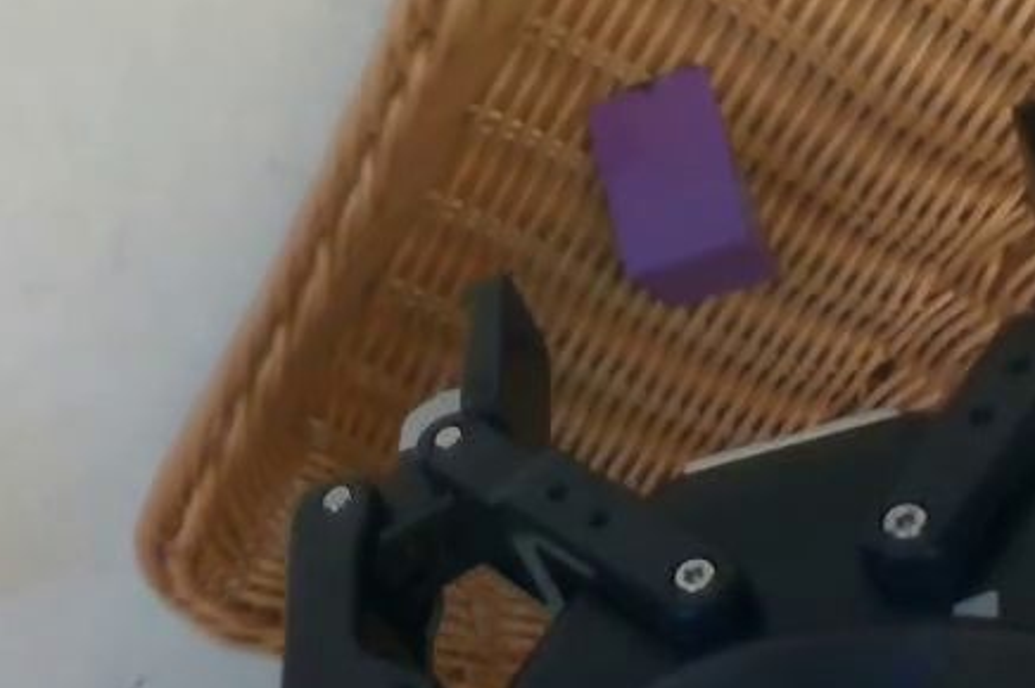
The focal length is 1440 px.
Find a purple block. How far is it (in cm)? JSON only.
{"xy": [684, 228], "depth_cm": 33.0}
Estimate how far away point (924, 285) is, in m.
0.377
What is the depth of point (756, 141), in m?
0.350
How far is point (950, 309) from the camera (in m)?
0.377
